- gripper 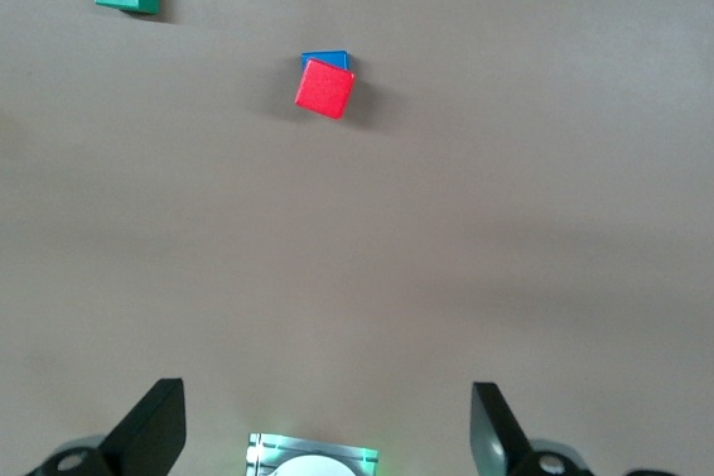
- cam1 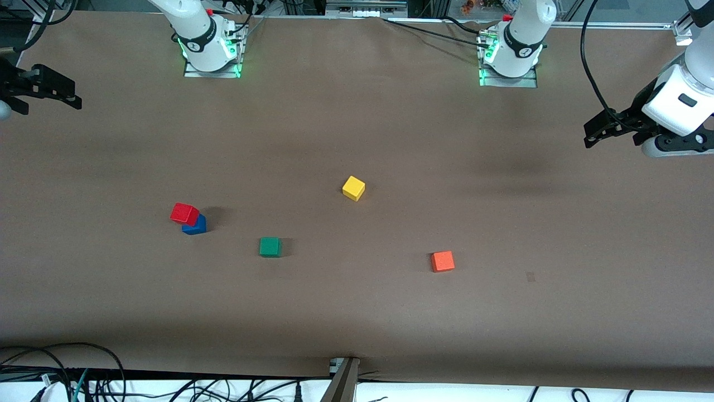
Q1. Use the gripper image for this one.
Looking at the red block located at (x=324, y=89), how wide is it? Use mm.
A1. To fit around the red block located at (x=324, y=89), the fingers should spread 51 mm.

